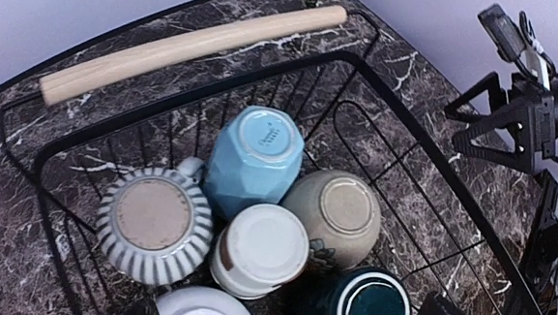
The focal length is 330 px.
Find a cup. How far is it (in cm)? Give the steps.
Position in the image: (263, 250)
Opposite edges: (237, 214), (278, 287)
Apparent size = √((278 - 237)² + (287 - 214)²) = 84 px
Real size ≈ 6.4 cm
Distance from the camera = focal length × real size / apparent size = 330 × 6.4 / 84 = 25.1 cm
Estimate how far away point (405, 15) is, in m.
0.697
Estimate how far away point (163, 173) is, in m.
0.262
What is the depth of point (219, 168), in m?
0.270
